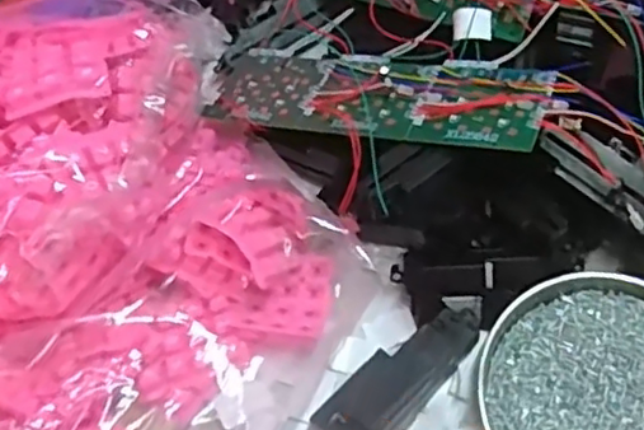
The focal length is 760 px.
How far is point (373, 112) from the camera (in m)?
0.463
